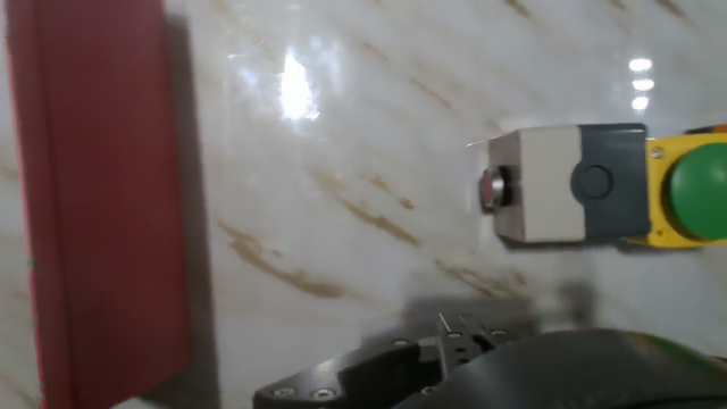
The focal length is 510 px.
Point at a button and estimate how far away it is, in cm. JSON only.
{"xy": [698, 181], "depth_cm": 32.2}
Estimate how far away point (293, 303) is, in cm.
40.1
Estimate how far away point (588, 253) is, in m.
0.41
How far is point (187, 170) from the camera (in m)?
0.39
